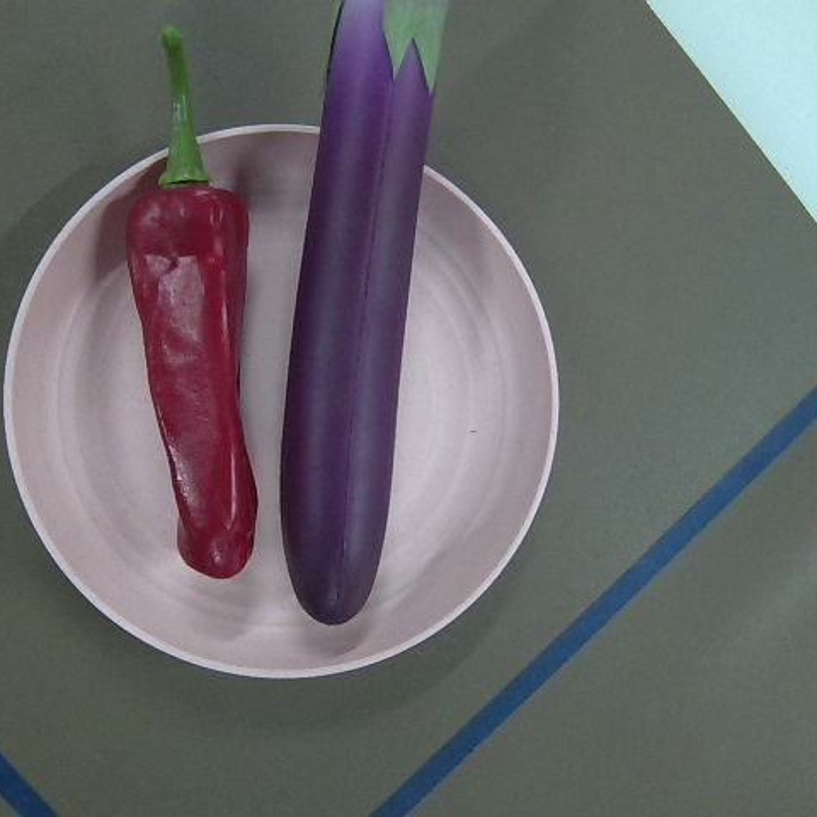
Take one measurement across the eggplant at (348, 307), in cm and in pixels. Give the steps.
True size ≈ 3.8 cm
Opposite edges: (297, 302), (405, 314)
Size in pixels = sqrt((405 - 297)^2 + (314 - 302)^2) = 109 px
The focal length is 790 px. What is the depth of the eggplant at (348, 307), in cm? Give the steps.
Depth = focal length * true size / size in pixels = 790 * 3.8 / 109 = 27.5 cm
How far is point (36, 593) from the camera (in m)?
0.295
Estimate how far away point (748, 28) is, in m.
0.345
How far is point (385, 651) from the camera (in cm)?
28.4
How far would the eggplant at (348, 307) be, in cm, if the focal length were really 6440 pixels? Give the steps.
Depth = focal length * true size / size in pixels = 6440 * 3.8 / 109 = 224.5 cm
